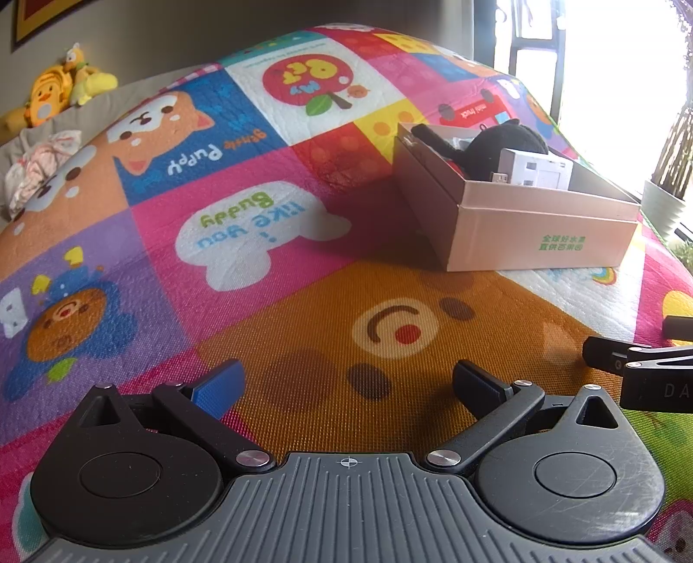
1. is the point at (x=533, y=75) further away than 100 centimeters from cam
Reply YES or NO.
YES
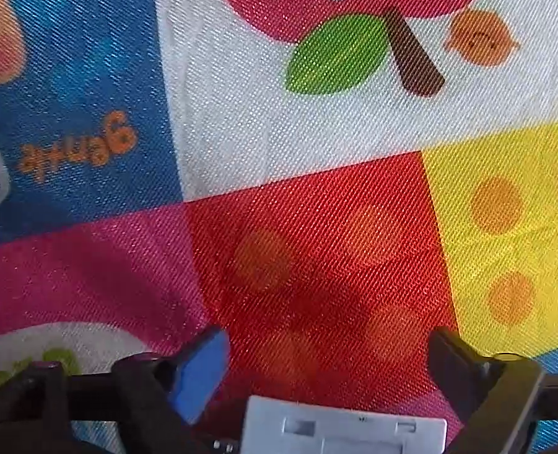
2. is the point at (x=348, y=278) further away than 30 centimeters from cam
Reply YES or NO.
NO
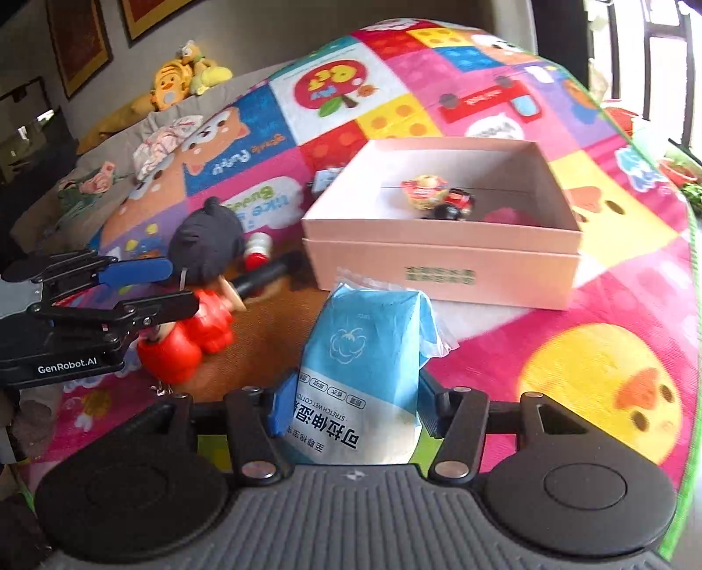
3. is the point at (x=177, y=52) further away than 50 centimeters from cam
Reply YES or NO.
YES
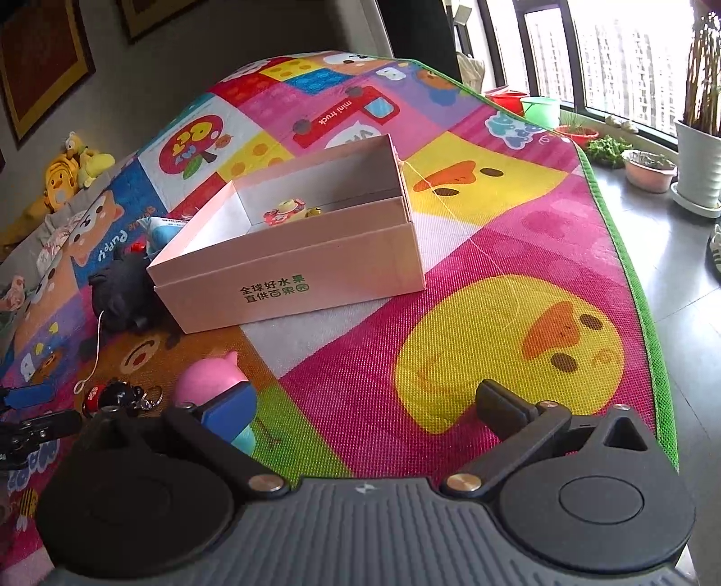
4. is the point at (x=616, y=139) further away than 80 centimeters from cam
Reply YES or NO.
YES
